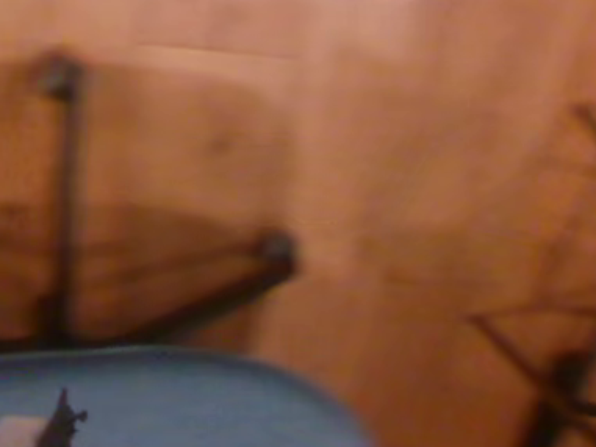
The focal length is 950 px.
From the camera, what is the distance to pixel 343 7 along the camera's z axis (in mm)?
316

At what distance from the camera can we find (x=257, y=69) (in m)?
0.327

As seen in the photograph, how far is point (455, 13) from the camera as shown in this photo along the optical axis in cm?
33.0

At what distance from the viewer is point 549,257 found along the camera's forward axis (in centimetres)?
42.4

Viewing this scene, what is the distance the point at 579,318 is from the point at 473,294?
2.49 inches

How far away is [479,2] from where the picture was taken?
330mm

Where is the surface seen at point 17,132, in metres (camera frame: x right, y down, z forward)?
(-0.093, -0.031, 0.323)

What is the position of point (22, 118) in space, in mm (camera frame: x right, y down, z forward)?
(-90, -35, 320)

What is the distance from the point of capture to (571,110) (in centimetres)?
37.3

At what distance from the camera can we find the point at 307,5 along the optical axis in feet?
1.023

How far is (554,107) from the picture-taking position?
0.371 m
